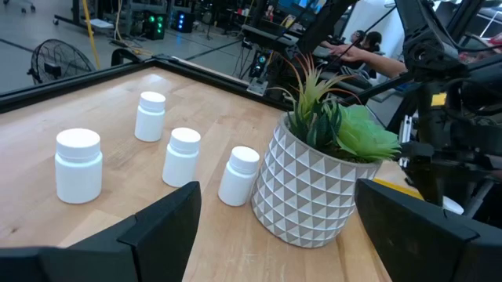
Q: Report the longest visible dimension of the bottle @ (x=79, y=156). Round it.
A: 8 cm
